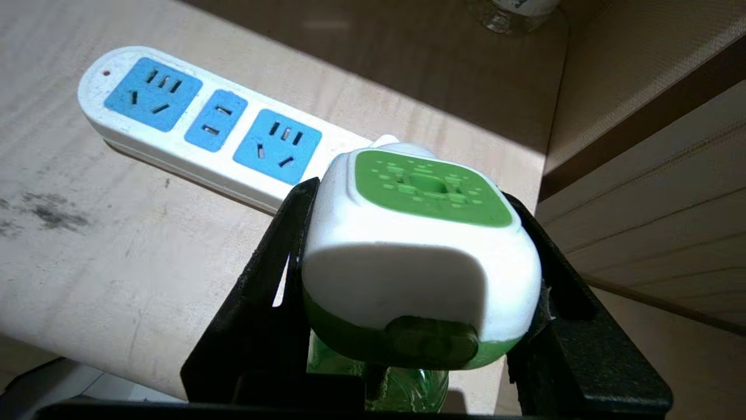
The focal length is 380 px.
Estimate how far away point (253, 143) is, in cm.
18.7
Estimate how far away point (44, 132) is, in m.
0.199
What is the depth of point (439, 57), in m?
0.270
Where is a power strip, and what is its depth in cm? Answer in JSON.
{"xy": [172, 114], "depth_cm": 18.5}
